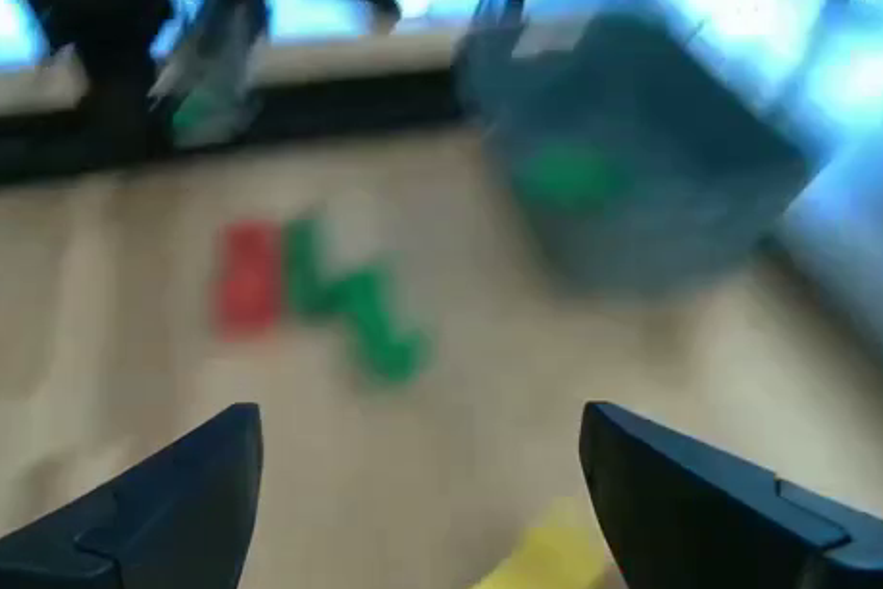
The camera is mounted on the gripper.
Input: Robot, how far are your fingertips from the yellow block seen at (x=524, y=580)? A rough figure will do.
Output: 6 in from the fingertips.
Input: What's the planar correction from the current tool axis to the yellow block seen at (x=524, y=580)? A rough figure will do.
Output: It's 2 in right and 5 in down in the gripper's frame.
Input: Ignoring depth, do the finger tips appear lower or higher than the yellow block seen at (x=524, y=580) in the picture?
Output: The finger tips are higher in the picture.
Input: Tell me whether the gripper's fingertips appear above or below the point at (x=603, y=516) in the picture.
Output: The gripper's fingertips appear above the point at (x=603, y=516) in the picture.
